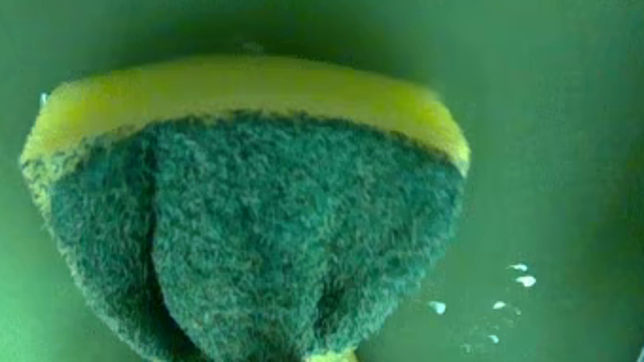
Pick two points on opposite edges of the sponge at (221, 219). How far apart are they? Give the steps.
True span ≈ 4.6 cm
Edge pixels: (149, 359), (303, 61)
Span in the image = √((303 − 149)² + (359 − 61)²) = 335 px
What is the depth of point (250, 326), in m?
0.075
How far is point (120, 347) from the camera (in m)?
0.110
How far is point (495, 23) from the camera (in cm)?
8.7
